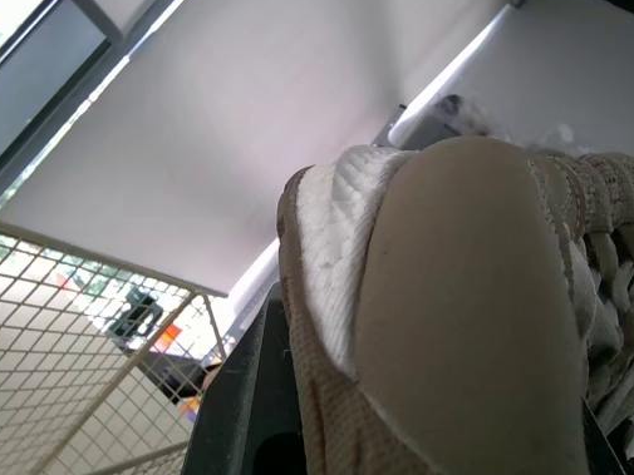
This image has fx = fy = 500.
I need the actual distance from the spot at pixel x=348, y=323 to the spot at pixel x=384, y=253, not the on-screen one. Report lengths in cm. Answer in a sentence. They're about 1.1cm apart.
Which one's nearer, the spot at pixel x=209, y=402 or the spot at pixel x=92, y=95? Answer in a sentence. That would be the spot at pixel x=209, y=402.
Range to the spot at pixel x=384, y=253? Report lengths in cm. Answer in a sentence. It's roughly 6.8cm from the lens.
